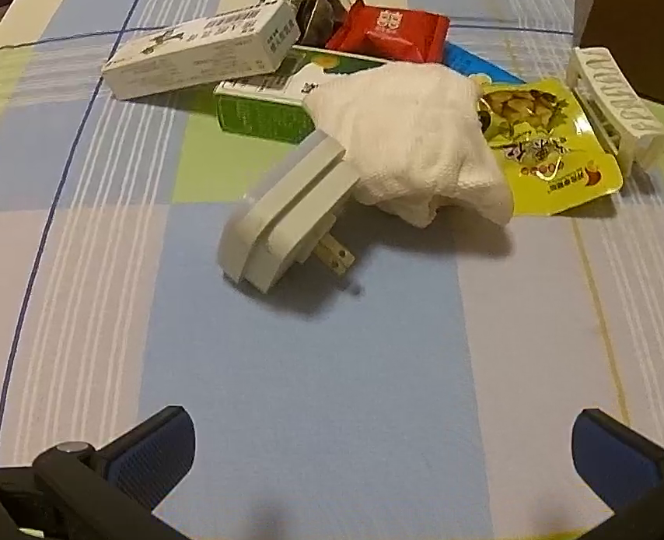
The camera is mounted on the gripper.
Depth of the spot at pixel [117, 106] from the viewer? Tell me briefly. 35.4 centimetres from the camera.
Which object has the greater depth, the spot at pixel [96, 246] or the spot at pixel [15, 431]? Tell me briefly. Farther: the spot at pixel [96, 246]
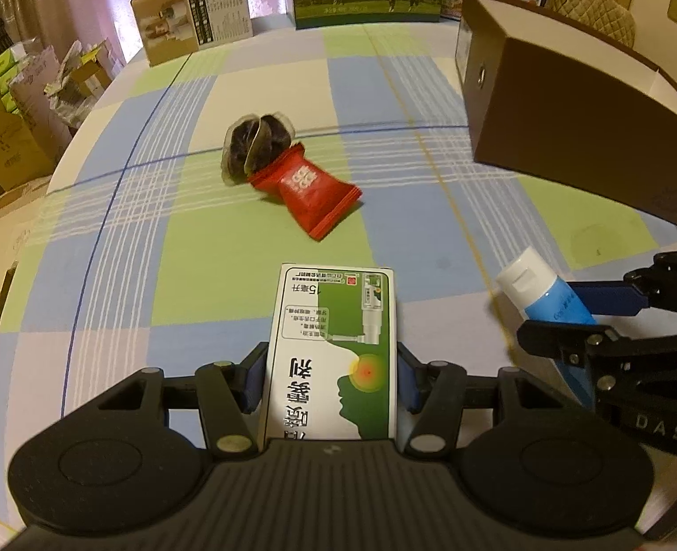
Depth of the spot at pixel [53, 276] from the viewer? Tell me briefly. 20.9 centimetres from the camera.
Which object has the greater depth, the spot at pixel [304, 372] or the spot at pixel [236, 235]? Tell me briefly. Farther: the spot at pixel [236, 235]
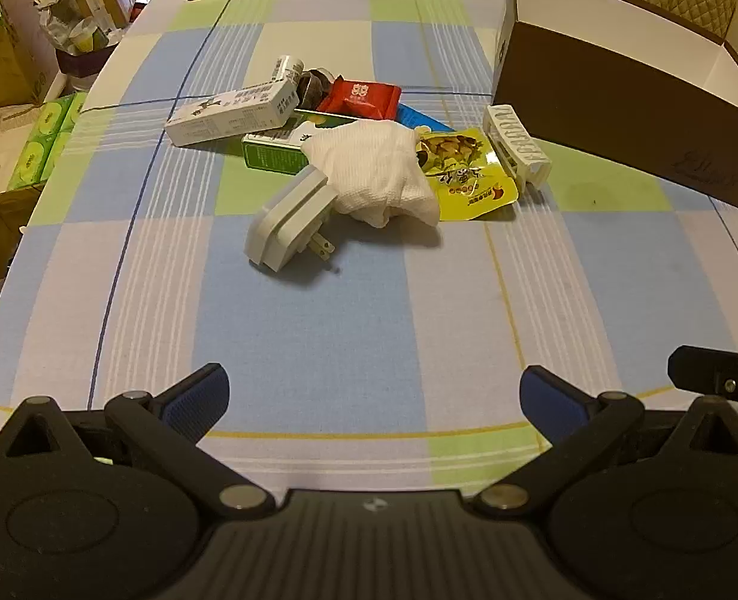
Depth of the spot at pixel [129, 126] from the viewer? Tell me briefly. 39.6 centimetres from the camera.
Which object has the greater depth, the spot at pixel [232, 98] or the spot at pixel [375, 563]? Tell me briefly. Farther: the spot at pixel [232, 98]
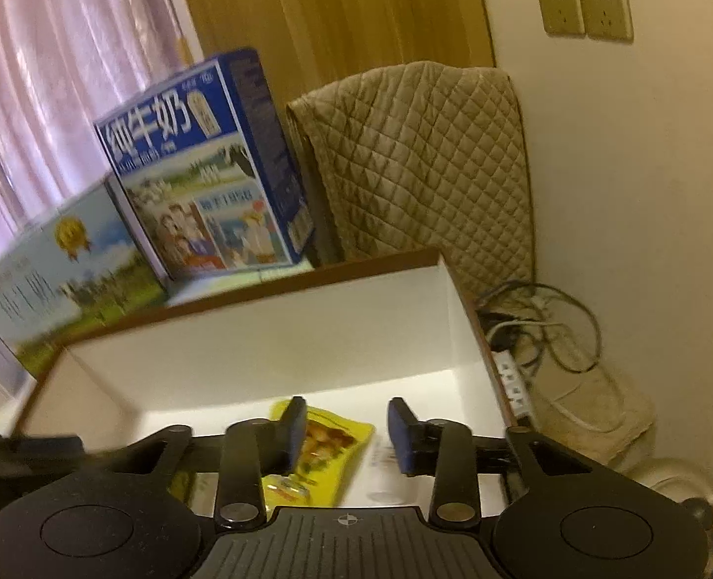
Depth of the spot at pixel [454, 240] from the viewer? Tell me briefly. 66.1 centimetres from the camera.
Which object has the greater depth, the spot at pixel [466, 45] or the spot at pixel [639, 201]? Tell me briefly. Farther: the spot at pixel [466, 45]
